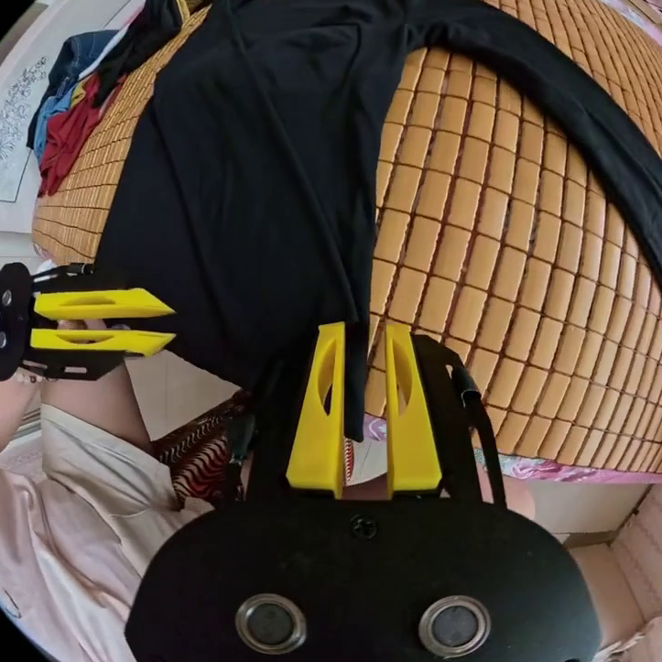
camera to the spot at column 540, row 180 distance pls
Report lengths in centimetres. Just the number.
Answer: 13.1
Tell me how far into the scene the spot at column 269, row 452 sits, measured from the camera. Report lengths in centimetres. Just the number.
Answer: 6.7
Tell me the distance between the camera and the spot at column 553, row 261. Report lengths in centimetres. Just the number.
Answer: 13.5
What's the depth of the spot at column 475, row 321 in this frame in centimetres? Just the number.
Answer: 15.8
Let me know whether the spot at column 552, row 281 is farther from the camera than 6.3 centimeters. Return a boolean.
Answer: True
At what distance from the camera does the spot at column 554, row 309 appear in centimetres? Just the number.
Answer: 13.9
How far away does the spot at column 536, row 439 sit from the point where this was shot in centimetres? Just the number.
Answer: 15.1
